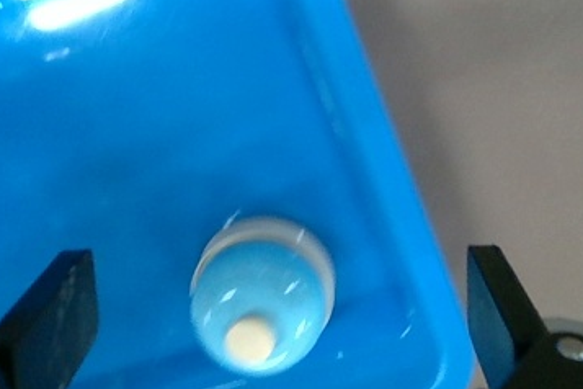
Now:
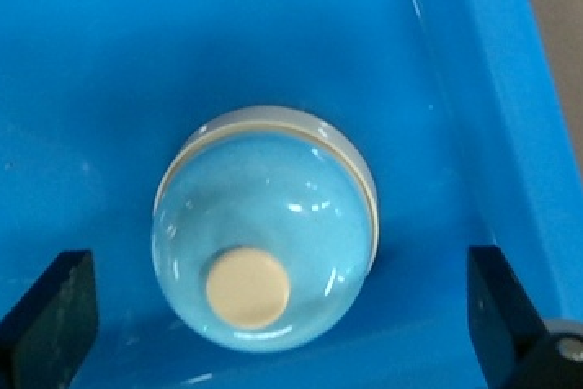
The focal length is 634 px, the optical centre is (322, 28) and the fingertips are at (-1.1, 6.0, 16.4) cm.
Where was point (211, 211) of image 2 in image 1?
[230, 291]
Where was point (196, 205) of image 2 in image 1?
[222, 286]
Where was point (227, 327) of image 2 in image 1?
[238, 362]
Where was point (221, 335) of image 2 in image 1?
[234, 367]
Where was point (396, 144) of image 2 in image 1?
[343, 238]
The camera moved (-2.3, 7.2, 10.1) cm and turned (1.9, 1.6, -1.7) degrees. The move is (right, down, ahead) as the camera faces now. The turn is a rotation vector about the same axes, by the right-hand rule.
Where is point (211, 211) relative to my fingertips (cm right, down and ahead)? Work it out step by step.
In image 1: (230, 291)
Lens distortion: small
With the camera's turn undone = (230, 291) rotated by (-1.9, -1.6, 1.7) degrees = (202, 314)
Parallax in y = 314 - 211 = 103 px
Pixels from centre = 314 - 28 = 286 px
Depth = (focal length × move down - pixels from centre × move ahead) / parallax = (634 × 7.2 - 286 × 10.1) / 103 = (4564.8 - 2888.6) / 103 = 1676.2 / 103 = 16.3 cm
Right of the camera = (x - centre x) × depth / focal length = (211 - 322) × 16.3 / 634 = -2.9 cm
Down from the camera = (y - centre y) × depth / focal length = (211 - 28) × 16.3 / 634 = 4.7 cm
Offset = (right, down, depth) - fingertips = (-2.9, 4.7, 16.3) - (-1.1, 6.0, 16.4) = (-1.8, -1.3, -0.1) cm
Between the fingers? maybe
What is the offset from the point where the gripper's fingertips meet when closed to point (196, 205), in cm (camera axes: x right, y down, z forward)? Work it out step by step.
In image 1: (222, 286)
Lens distortion: small
With the camera's turn undone = (222, 286) rotated by (-1.9, -1.6, 1.7) degrees = (194, 309)
Parallax in y = 309 - 205 = 104 px
Pixels from centre = 309 - 28 = 281 px
Depth = (focal length × move down - pixels from centre × move ahead) / parallax = (634 × 7.2 - 281 × 10.1) / 104 = (4564.8 - 2838.1) / 104 = 1726.7 / 104 = 16.6 cm
Right of the camera = (x - centre x) × depth / focal length = (196 - 322) × 16.6 / 634 = -3.3 cm
Down from the camera = (y - centre y) × depth / focal length = (205 - 28) × 16.6 / 634 = 4.6 cm
Offset = (right, down, depth) - fingertips = (-3.3, 4.6, 16.6) - (-1.1, 6.0, 16.4) = (-2.2, -1.4, 0.2) cm
Between the fingers? maybe
